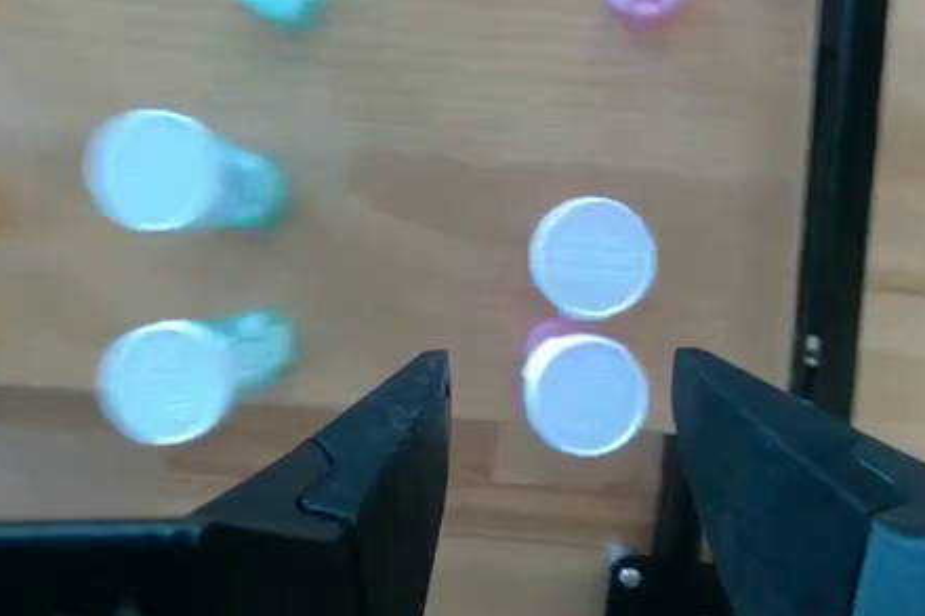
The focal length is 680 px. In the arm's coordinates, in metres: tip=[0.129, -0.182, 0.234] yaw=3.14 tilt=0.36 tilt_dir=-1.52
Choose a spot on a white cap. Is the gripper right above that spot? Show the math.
White cap: at (585, 381)
Spot straight below the gripper: (560, 345)
Error right in the picture ≈ 0.006 m
Error up in the picture ≈ -0.008 m
Picture right, in the arm's axes = (cos(yaw), sin(yaw)) = (cos(3.14), sin(3.14)) = (-1.000, 0.002)
Picture up, in the arm's axes = (-sin(yaw), cos(yaw)) = (-0.002, -1.000)
Move = error right * picture right + error up * picture up = 0.006 * (-1.000, 0.002) + (-0.008) * (-0.002, -1.000) = (-0.006, 0.008) m
Target = tip + move = (0.129, -0.182) + (-0.006, 0.008) = (0.123, -0.174) m
Length of the move = sqrt((-0.006)^2 + 0.008^2) = 0.010 m
Lined up (within 0.02 m)? 0.010 < 0.02, so yes
